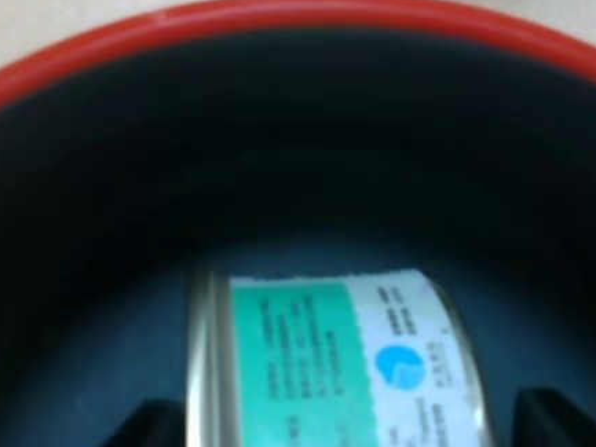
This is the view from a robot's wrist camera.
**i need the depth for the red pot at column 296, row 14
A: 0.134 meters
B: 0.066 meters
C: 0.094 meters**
C

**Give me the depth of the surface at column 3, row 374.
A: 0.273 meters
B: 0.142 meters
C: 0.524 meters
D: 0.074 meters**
B

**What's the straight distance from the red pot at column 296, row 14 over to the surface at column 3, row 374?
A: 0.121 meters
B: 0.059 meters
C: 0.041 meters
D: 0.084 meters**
D

